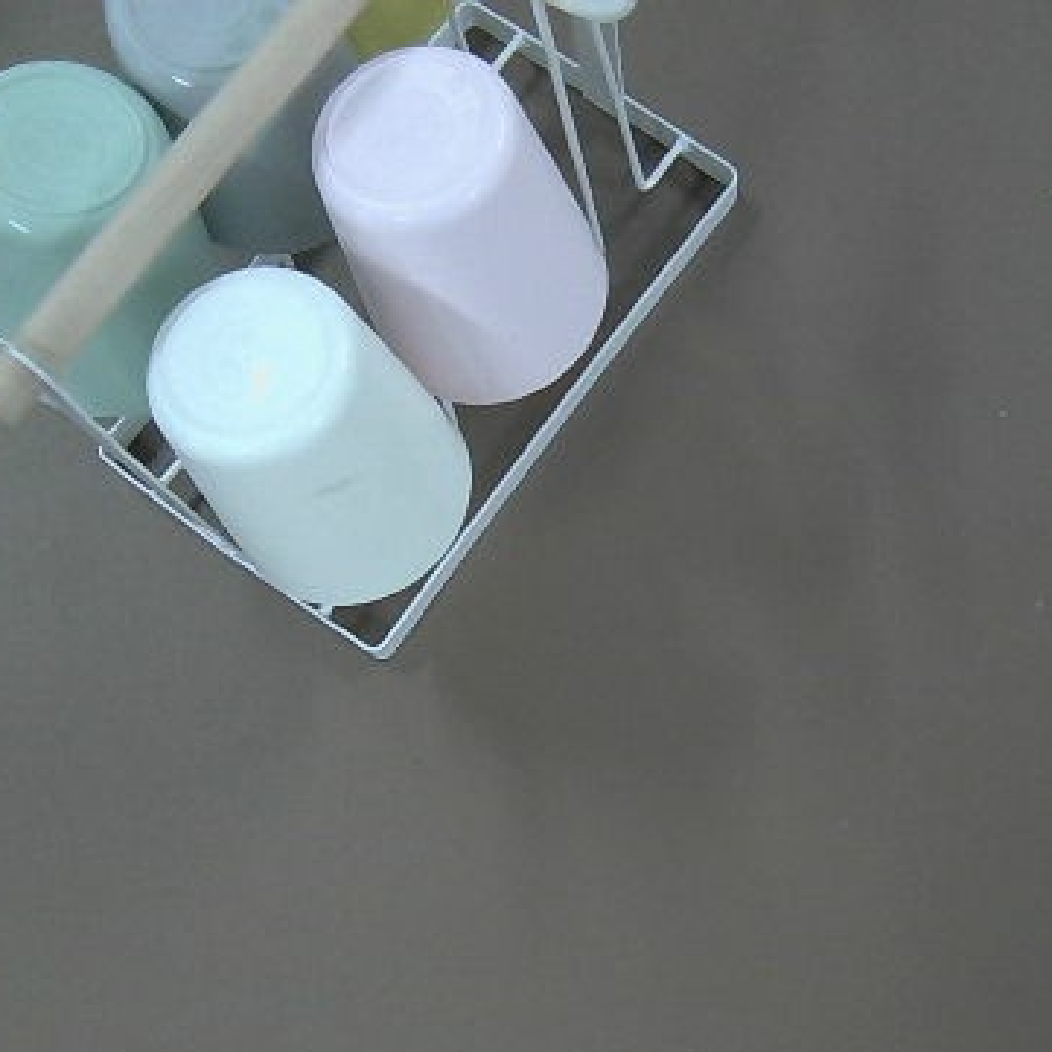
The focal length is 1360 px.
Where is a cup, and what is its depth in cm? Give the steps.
Pixel: (470, 249)
Edges: (374, 59), (538, 388)
Apparent size = √((538 - 374)² + (388 - 59)²) = 368 px
Actual size ≈ 10.0 cm
Distance from the camera = focal length × actual size / apparent size = 1360 × 10.0 / 368 = 37.0 cm
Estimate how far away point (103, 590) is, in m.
0.50
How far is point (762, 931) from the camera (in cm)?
47.3
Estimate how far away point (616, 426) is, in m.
0.50
